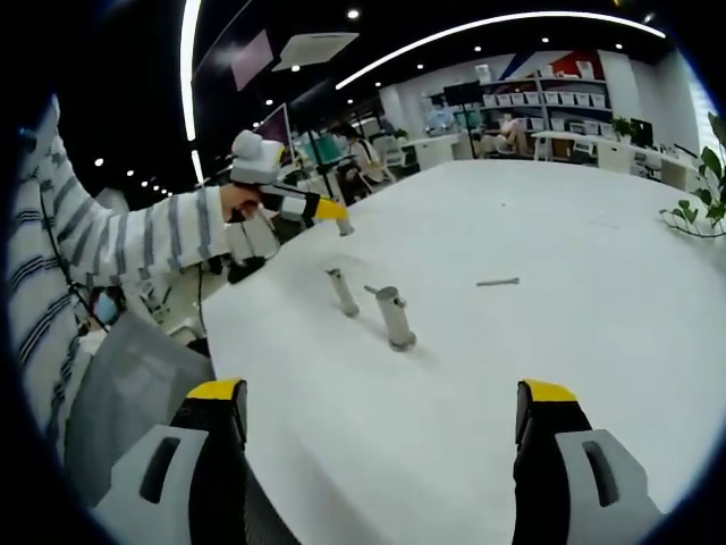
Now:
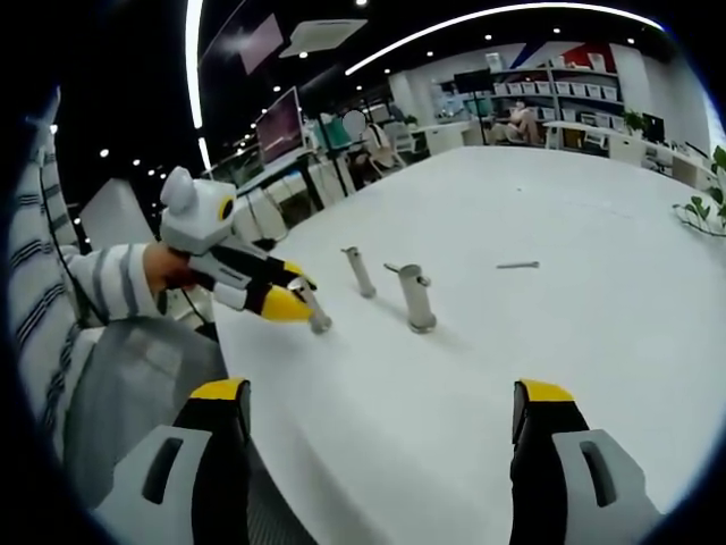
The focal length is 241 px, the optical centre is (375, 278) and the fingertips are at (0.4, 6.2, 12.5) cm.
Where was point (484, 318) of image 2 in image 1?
[463, 335]
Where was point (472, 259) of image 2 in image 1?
[453, 277]
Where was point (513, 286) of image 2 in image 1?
[493, 302]
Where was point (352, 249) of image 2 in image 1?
[335, 270]
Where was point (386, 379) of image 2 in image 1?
[367, 394]
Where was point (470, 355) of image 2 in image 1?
[450, 371]
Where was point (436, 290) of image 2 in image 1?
[413, 308]
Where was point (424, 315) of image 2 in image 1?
[403, 334]
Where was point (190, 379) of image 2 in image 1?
[184, 387]
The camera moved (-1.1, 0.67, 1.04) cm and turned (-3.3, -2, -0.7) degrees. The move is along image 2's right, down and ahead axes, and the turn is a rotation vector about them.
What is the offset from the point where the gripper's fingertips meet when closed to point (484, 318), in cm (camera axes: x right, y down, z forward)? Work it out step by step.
Same point in image 1: (463, 335)
Lens distortion: too large to triangulate
Depth by eye ≈ 20.6 cm
Right of the camera ≈ 10.2 cm
Down from the camera ≈ 3.8 cm
Offset = (right, down, depth) - fingertips = (10.2, 3.8, 20.6) - (0.4, 6.2, 12.5) = (9.8, -2.4, 8.1) cm
Between the fingers? no
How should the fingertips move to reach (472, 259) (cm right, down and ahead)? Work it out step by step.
Same point in image 1: (453, 277)
Lens distortion: small
Without the rotation = (453, 277) rotated by (3.3, 2, 0.7) degrees = (463, 264)
Disparity in x = 463 - 472 = -9 px, too small to triangulate
Depth by eye ≈ 28.3 cm
Right of the camera ≈ 12.2 cm
Down from the camera ≈ -2.3 cm
Offset = (right, down, depth) - fingertips = (12.2, -2.3, 28.3) - (0.4, 6.2, 12.5) = (11.8, -8.5, 15.8) cm
Between the fingers? no
